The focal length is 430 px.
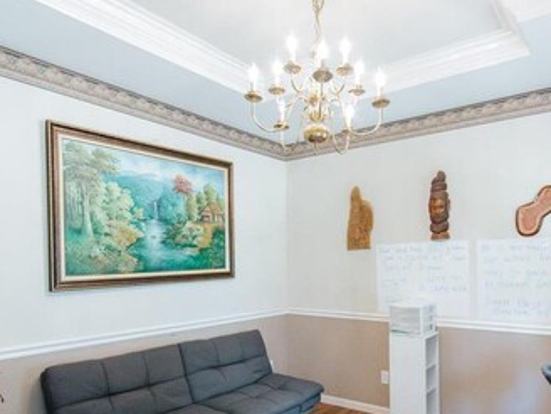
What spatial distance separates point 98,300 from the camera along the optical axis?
299cm

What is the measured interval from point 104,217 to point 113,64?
3.23 feet

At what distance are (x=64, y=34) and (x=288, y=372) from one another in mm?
3440

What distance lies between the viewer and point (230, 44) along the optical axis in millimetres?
2942

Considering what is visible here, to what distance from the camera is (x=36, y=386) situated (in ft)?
8.61

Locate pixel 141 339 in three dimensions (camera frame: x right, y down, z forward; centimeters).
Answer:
(-99, 100, 319)

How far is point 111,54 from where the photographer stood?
110 inches

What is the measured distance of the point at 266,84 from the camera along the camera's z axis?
3.44 meters

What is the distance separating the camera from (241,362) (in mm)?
3554

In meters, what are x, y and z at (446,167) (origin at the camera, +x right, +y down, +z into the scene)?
(1.44, -0.31, 3.54)

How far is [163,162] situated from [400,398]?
2.65m

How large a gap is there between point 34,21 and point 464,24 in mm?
2373

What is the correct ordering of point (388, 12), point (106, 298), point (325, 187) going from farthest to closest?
point (325, 187)
point (106, 298)
point (388, 12)

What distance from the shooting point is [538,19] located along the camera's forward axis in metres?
2.25

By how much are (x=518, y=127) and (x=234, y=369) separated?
293 cm

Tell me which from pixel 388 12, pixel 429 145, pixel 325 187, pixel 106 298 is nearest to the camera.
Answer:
pixel 388 12

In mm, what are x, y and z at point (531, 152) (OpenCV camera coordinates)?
(1922, -394, 3125)

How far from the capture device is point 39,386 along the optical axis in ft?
8.64

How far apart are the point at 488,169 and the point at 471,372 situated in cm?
163

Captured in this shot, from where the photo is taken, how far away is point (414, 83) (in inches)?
123

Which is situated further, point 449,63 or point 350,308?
point 350,308

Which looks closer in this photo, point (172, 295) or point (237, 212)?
point (172, 295)
